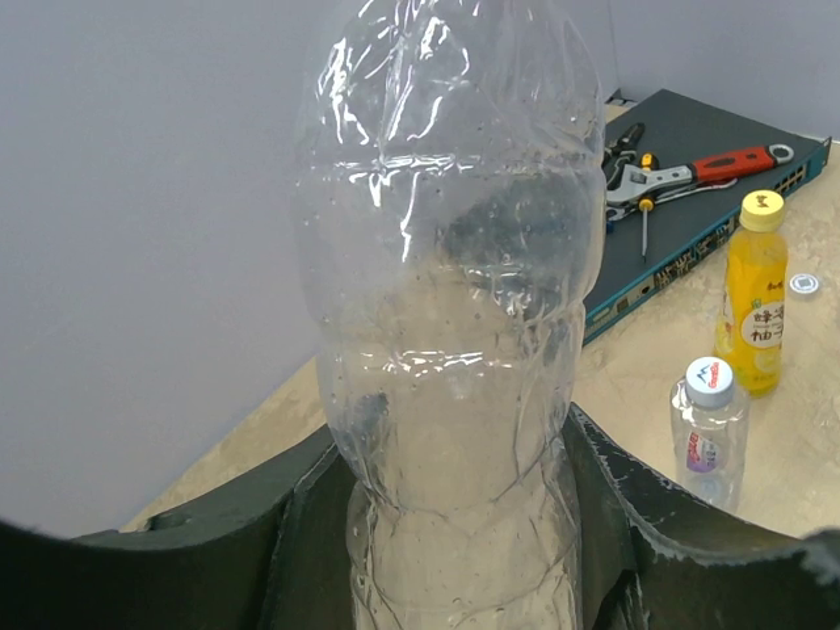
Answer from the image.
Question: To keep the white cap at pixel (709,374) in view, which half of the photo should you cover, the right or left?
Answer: left

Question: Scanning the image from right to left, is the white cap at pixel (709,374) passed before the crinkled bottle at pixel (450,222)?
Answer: yes

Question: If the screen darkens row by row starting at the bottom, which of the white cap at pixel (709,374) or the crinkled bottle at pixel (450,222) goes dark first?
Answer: the white cap

